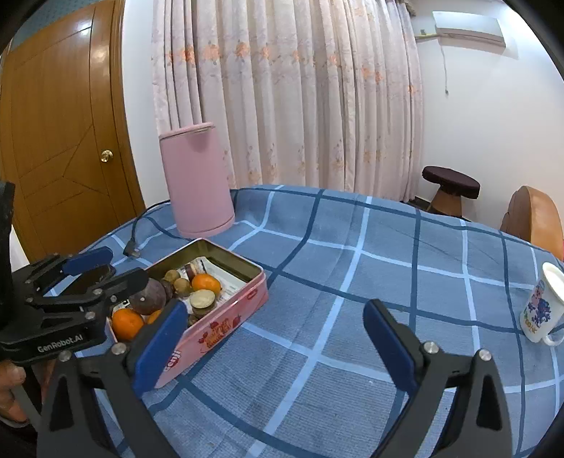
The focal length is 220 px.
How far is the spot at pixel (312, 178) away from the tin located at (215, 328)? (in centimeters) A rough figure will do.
132 cm
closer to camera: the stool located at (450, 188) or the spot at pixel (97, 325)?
the spot at pixel (97, 325)
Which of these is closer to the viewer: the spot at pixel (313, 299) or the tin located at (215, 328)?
the tin located at (215, 328)
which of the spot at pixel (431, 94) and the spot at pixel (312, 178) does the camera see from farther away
the spot at pixel (431, 94)
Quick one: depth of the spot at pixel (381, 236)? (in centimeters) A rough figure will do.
38 cm
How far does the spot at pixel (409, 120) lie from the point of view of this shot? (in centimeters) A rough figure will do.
174 cm
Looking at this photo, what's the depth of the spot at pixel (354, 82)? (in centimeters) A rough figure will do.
126 cm
